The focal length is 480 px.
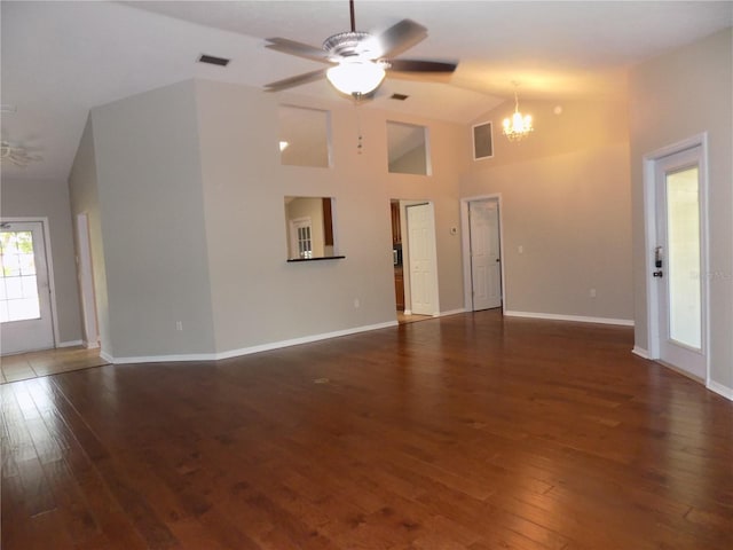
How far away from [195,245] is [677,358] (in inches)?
201

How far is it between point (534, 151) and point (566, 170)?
2.10 ft

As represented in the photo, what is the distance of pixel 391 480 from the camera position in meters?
2.58

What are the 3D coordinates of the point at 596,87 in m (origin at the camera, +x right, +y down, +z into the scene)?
(2.67, -2.18, 5.61)

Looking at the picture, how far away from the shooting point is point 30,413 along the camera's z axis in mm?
4180

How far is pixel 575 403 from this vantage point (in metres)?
3.59

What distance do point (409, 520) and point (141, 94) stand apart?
5453 millimetres

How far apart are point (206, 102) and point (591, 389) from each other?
500 centimetres

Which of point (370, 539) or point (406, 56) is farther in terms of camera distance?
point (406, 56)

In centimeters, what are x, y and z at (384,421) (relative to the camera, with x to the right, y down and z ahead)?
(13, 105, 347)

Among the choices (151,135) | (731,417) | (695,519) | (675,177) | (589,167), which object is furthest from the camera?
(589,167)

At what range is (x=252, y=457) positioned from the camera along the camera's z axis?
2.98m

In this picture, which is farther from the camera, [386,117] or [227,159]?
[386,117]

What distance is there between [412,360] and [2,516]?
3659 millimetres

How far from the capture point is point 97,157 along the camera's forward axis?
5.75 m

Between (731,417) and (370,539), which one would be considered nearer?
(370,539)

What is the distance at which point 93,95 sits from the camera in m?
5.45

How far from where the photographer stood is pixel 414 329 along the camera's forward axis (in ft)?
23.4

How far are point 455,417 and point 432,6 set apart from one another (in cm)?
297

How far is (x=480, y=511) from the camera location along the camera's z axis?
7.34 ft

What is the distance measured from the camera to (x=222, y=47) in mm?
5039

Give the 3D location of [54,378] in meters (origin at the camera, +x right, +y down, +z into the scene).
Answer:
(-3.49, 1.16, 5.40)

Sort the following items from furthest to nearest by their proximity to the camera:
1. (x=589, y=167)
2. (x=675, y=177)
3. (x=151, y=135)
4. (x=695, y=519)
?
(x=589, y=167), (x=151, y=135), (x=675, y=177), (x=695, y=519)
